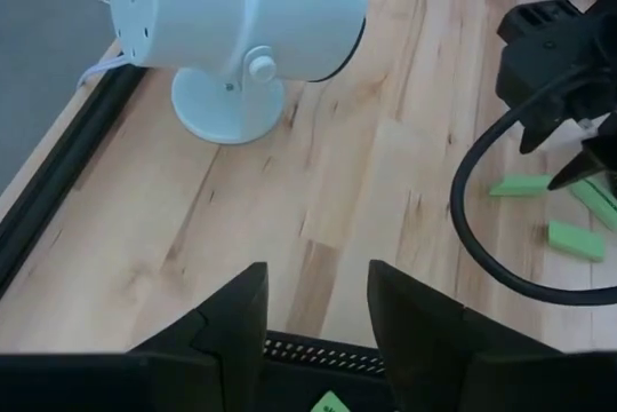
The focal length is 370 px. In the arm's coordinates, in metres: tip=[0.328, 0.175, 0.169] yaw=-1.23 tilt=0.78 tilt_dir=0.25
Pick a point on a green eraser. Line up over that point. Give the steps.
Green eraser: pixel (576, 240)
Where the gripper would land: (286, 331)
Offset right in the image: about 0.266 m
Offset up in the image: about 0.082 m
Image right, in the arm's axes = (cos(yaw), sin(yaw)) = (cos(-1.23), sin(-1.23)) = (0.334, -0.942)
Image up, in the arm's axes = (-sin(yaw), cos(yaw)) = (0.942, 0.334)
Move = offset right * image right + offset up * image up = 0.266 * (0.334, -0.942) + 0.082 * (0.942, 0.334) = (0.166, -0.223) m
Target = tip + move = (0.328, 0.175) + (0.166, -0.223) = (0.494, -0.048) m
Distance to move = sqrt(0.166^2 + (-0.223)^2) = 0.278 m
Lined up before moving (within 0.02 m)? 0.278 >= 0.02, so no
